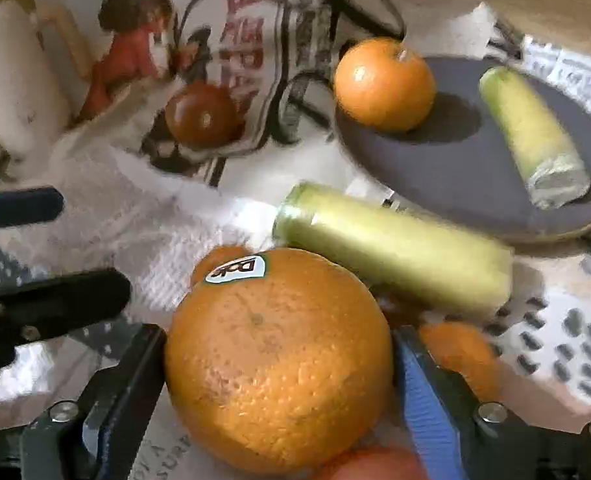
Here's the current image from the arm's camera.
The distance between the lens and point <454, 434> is 2.7 inches.
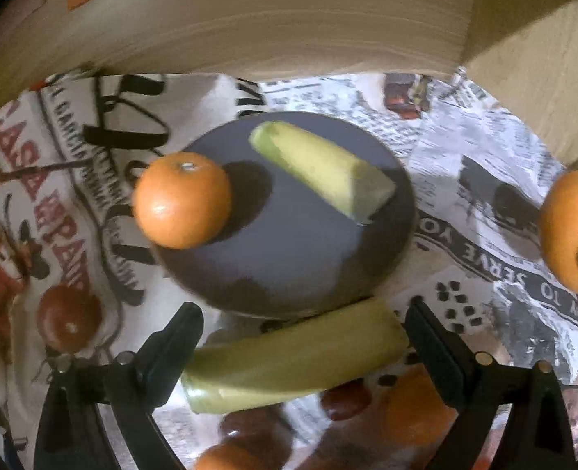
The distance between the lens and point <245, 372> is 3.9 inches.
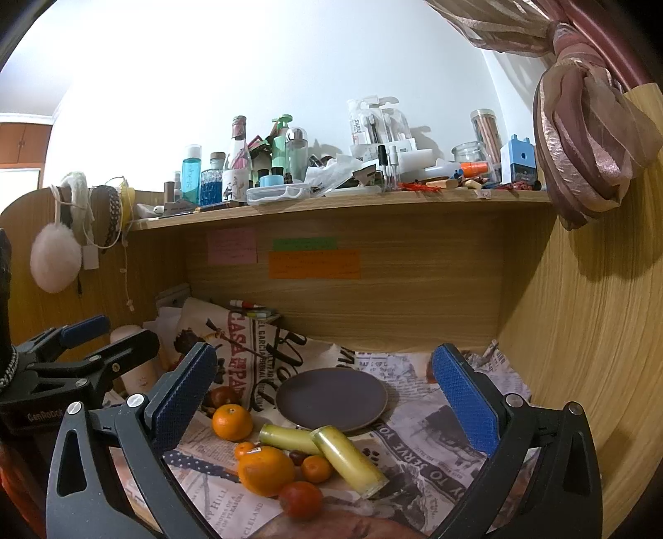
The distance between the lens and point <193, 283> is 25.2 inches.
